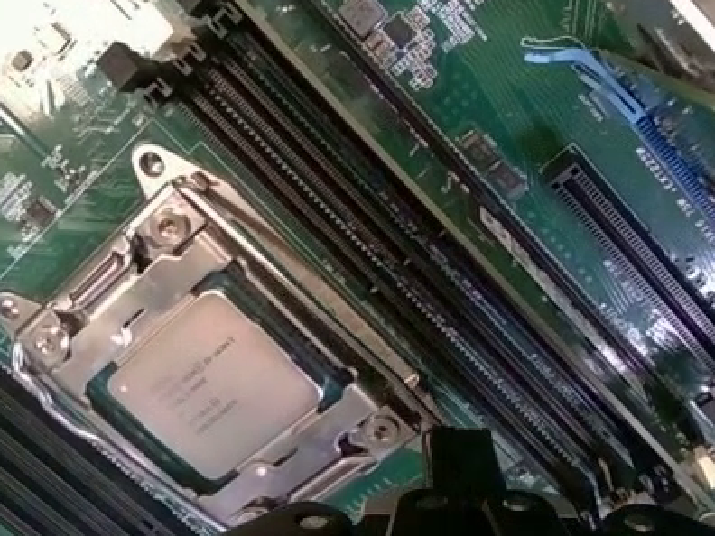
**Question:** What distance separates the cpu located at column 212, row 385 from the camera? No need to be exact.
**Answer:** 174 millimetres.

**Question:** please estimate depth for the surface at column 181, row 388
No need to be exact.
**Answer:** 176 millimetres or so.

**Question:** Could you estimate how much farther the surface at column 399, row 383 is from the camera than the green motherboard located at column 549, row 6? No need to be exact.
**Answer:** The gap is 36 millimetres.

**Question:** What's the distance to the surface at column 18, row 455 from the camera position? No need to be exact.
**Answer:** It's roughly 198 millimetres from the lens.

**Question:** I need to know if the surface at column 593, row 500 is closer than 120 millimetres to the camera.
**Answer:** No.

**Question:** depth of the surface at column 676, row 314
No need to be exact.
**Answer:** That's 150 millimetres.

